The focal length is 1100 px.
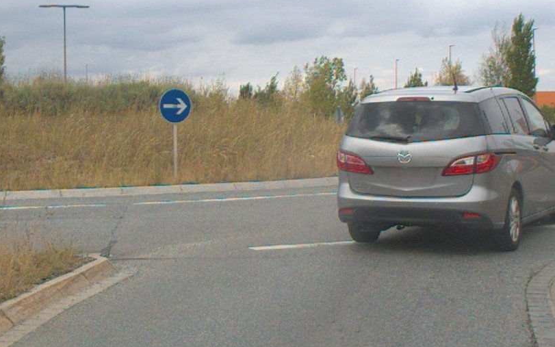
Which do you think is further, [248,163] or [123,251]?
[248,163]

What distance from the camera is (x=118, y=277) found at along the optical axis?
376 inches

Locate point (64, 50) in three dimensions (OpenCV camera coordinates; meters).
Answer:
(-10.72, -5.90, 54.97)

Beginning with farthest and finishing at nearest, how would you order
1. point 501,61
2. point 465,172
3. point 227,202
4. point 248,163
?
1. point 501,61
2. point 248,163
3. point 227,202
4. point 465,172

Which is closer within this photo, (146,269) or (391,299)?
(391,299)

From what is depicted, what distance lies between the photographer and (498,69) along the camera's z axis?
7215 centimetres

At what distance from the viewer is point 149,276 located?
9600mm

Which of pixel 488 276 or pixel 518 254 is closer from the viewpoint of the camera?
pixel 488 276

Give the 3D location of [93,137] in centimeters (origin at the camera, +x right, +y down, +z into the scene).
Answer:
(-370, -68, 2206)

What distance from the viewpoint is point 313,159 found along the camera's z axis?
2084 cm

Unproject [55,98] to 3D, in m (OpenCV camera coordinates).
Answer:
(-5.06, -1.63, 24.78)

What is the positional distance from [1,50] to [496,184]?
1914 centimetres

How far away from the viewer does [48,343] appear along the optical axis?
7081mm

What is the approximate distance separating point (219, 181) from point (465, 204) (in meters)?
8.82

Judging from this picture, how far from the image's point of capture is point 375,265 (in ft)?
33.7

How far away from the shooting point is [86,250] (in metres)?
11.3

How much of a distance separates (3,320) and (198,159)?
14.3 metres

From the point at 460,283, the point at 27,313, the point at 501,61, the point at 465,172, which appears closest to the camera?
the point at 27,313

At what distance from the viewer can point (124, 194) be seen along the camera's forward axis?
17.7m

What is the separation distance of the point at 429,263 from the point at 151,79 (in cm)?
1800

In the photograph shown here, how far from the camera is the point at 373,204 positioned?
429 inches

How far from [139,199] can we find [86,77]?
14.8 metres

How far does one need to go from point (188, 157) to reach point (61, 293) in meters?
12.9
